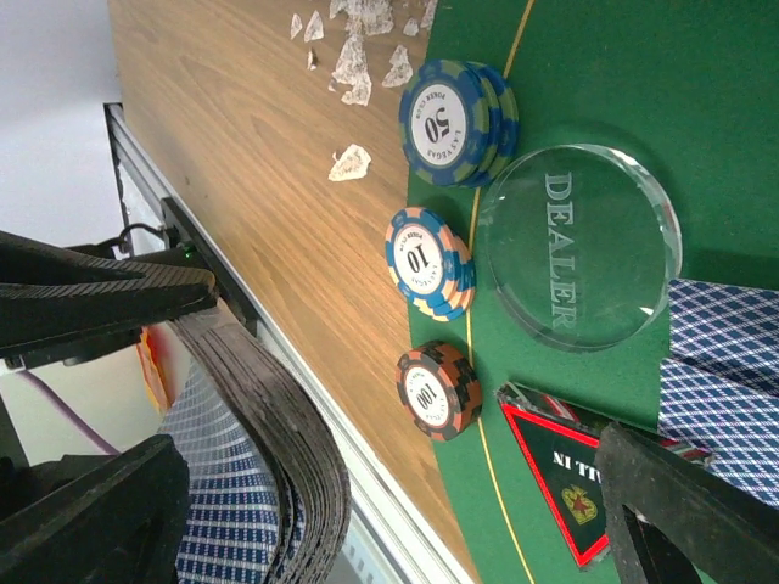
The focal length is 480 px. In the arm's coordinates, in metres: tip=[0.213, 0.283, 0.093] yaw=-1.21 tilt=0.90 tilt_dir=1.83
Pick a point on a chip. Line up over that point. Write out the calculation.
Chip: at (440, 388)
Where the gripper would land: (393, 457)
Error right in the image ≈ -0.055 m (measured parallel to the ground, though from here the point appears right of the landing spot)
Error up in the image ≈ -0.039 m (measured parallel to the ground, though from here the point appears above the landing spot)
Image right, in the arm's axes = (cos(yaw), sin(yaw)) = (cos(-1.21), sin(-1.21)) = (0.353, -0.936)
Image up, in the arm's axes = (-sin(yaw), cos(yaw)) = (0.936, 0.353)
Move = error right * image right + error up * image up = -0.055 * (0.353, -0.936) + (-0.039) * (0.936, 0.353) = (-0.056, 0.038) m
New position = tip + move = (0.213, 0.283) + (-0.056, 0.038) = (0.157, 0.321) m
Length of the move = sqrt((-0.056)^2 + 0.038^2) = 0.068 m
Lined up already (within 0.02 m)? 0.068 >= 0.02, so no
